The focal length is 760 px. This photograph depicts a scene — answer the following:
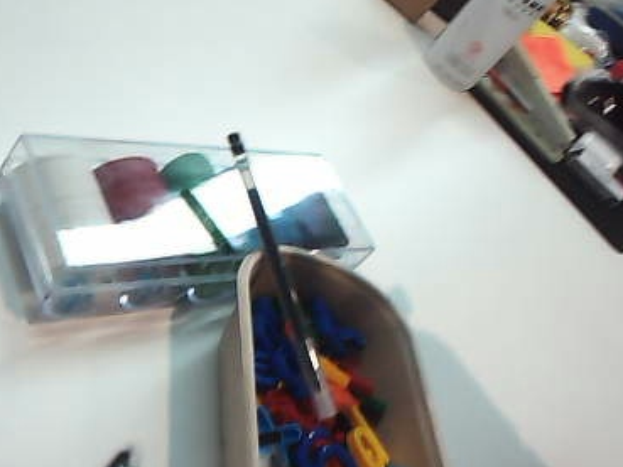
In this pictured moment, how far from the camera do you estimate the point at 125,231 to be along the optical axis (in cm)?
34.9

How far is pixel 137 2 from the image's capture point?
549 millimetres

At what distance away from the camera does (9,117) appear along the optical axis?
0.401 m

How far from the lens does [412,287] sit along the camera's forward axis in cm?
54.2

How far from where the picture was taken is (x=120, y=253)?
0.337 metres

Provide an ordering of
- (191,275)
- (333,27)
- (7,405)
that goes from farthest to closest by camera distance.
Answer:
(333,27) > (191,275) > (7,405)

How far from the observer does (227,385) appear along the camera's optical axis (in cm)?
36.8

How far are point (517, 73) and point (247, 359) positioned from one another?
0.620 meters

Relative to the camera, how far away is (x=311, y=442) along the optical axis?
346 mm

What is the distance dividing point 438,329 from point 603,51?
912mm

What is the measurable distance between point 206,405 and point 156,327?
0.147 feet

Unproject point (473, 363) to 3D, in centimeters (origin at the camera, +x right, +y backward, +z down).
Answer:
(10.8, -52.9, 8.7)

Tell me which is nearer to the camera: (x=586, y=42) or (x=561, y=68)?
(x=561, y=68)

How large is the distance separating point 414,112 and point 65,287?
475mm

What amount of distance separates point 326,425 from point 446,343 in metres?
0.170

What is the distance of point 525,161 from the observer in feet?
2.708

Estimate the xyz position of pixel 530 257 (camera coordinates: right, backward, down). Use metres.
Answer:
(0.191, -0.684, 0.020)

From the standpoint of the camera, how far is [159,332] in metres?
0.377

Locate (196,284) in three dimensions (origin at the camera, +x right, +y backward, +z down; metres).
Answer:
(-0.058, -0.384, 0.025)

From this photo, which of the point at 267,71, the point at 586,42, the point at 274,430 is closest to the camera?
the point at 274,430

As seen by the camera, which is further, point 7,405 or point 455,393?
point 455,393

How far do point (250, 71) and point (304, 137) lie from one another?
0.069 meters

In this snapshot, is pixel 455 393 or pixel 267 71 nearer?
pixel 455 393
